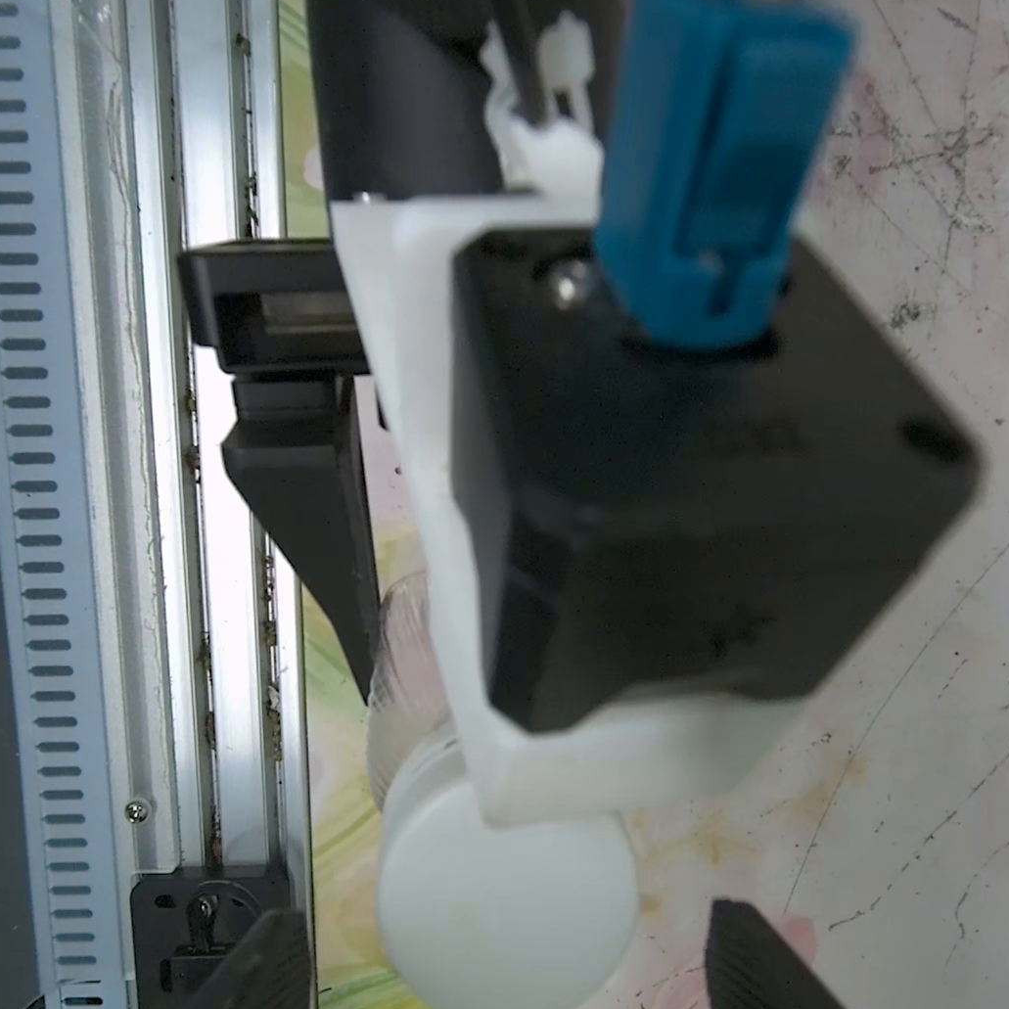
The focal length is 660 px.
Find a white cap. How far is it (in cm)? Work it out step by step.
Location: (507, 908)
Endpoints: (383, 845), (621, 958)
Span in pixels = √((621 - 383)² + (958 - 845)²) = 263 px
Physical span ≈ 3.8 cm
Depth = focal length × physical span / span in pixels = 660 × 3.8 / 263 = 9.5 cm
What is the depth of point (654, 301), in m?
0.043
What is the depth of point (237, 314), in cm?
11.1
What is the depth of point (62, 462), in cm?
28.8
